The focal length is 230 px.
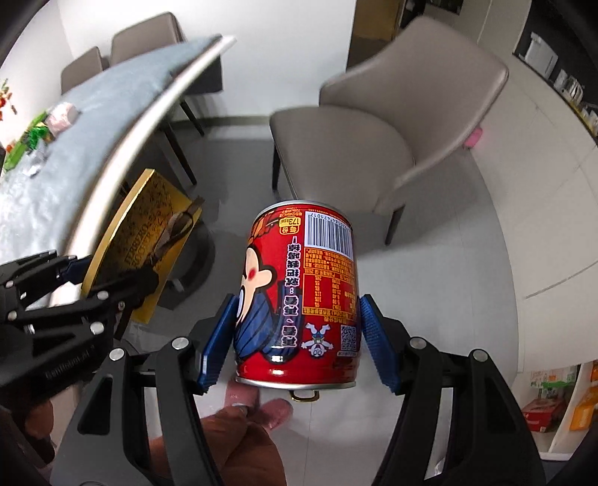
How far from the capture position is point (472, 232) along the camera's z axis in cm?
103.3

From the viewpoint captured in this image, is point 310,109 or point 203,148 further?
point 203,148

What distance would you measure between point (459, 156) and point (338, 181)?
4.555ft

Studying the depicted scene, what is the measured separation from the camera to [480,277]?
92.2cm

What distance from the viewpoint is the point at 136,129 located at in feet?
0.784

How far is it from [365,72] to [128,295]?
32.50 inches

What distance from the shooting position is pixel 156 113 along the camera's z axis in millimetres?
254

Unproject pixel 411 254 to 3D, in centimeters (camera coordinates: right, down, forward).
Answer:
(52.5, 6.3, 97.4)

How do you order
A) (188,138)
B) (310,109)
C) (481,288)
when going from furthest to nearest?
(188,138), (481,288), (310,109)

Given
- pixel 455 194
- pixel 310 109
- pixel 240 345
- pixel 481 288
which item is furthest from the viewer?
pixel 455 194

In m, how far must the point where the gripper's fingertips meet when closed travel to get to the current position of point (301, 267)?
0.041

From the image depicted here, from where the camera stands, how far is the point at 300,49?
842mm

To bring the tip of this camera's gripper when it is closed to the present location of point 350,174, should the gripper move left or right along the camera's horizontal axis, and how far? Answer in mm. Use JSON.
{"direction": "right", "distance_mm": 138}

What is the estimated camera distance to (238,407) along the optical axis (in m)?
0.594

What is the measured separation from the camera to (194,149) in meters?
1.240

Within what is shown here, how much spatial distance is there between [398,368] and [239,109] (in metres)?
1.480

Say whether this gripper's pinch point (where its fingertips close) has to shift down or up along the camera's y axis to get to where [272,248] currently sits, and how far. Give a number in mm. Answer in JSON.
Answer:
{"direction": "up", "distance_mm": 33}

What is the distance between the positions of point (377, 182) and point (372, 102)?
335 millimetres

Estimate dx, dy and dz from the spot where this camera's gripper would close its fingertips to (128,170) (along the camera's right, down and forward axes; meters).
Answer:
(-0.208, -0.122, 0.085)

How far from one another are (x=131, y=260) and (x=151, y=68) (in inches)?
20.23

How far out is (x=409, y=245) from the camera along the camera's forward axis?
3.258 ft

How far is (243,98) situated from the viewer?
113.3 centimetres

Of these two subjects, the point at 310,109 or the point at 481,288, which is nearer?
the point at 310,109

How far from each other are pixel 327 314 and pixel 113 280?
11.9cm

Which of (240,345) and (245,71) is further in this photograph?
(245,71)

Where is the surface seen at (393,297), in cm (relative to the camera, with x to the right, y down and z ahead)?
(40.1, 23.8, 89.3)

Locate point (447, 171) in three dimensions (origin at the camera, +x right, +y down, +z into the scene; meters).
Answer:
(0.973, -0.447, 1.220)
